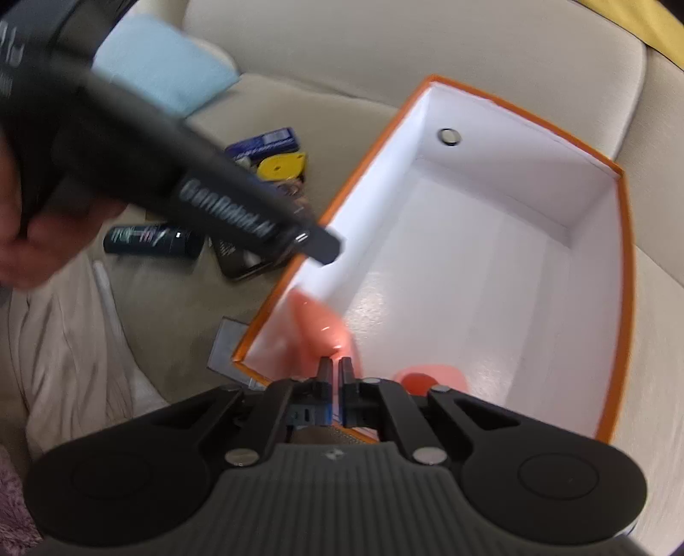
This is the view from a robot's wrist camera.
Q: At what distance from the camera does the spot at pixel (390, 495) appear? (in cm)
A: Approx. 4.7 centimeters
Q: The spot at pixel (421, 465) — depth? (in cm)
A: Approx. 5.4 centimeters
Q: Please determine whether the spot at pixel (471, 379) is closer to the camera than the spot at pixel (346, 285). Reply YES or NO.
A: YES
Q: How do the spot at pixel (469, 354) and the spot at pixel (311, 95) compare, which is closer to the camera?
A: The spot at pixel (469, 354)
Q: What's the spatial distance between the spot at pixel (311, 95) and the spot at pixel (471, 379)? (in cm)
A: Approx. 47.6 centimeters
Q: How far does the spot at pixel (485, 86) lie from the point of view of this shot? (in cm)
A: Approx. 32.7 centimeters
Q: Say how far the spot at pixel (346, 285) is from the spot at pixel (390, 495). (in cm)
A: Approx. 23.2 centimeters
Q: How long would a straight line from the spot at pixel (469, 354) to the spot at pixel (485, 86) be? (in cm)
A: Approx. 34.6 centimeters
